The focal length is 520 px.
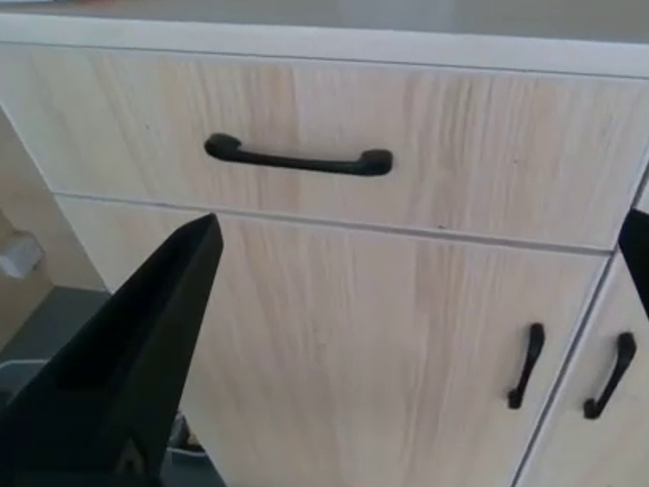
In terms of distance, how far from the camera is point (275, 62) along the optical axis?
326 mm

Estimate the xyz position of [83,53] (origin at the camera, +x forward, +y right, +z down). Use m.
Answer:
(0.349, -0.148, -0.119)

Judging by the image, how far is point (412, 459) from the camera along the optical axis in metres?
0.783

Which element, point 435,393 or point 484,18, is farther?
point 435,393

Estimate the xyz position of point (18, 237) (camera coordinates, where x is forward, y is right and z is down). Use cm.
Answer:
(136.6, -73.1, -1.2)

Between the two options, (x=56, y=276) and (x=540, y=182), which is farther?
(x=56, y=276)

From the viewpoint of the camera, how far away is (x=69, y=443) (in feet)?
0.225

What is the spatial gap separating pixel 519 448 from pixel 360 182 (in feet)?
1.685

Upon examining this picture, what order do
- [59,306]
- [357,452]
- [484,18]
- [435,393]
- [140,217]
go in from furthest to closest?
[59,306], [357,452], [435,393], [140,217], [484,18]

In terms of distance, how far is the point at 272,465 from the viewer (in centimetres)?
90.1

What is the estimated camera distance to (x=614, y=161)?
1.069ft

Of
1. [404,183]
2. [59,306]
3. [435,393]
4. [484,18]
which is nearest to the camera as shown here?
[484,18]

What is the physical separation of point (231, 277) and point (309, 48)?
0.253 m

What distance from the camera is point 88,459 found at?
2.64 inches

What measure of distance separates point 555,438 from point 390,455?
0.253m

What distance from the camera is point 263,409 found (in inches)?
28.74

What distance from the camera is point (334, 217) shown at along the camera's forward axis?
416 millimetres

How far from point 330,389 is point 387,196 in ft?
1.116

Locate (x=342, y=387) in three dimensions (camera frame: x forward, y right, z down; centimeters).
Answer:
(63.8, 2.6, 17.7)

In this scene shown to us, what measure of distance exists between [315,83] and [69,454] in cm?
29.2

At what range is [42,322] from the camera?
139.0cm

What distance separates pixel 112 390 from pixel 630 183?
0.358m

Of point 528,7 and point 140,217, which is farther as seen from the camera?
point 140,217
